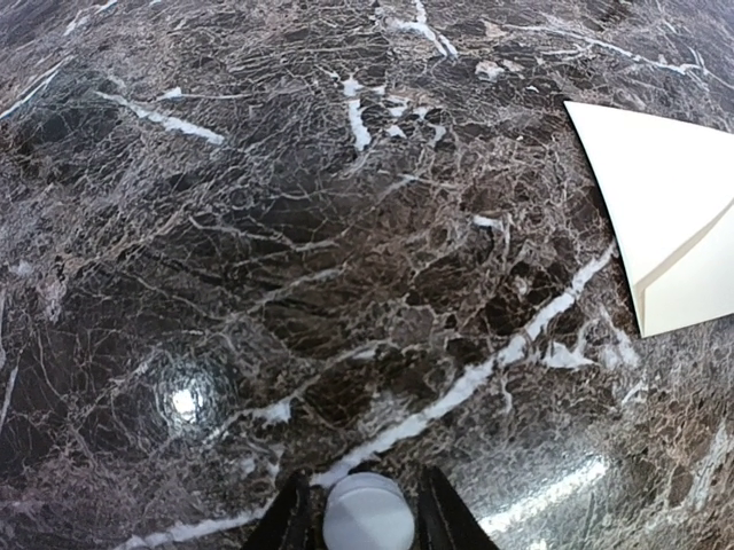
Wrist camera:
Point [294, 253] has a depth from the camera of 0.127 metres.
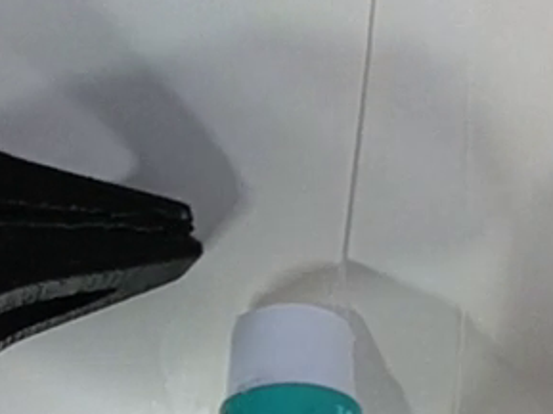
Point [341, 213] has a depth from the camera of 0.115 metres.
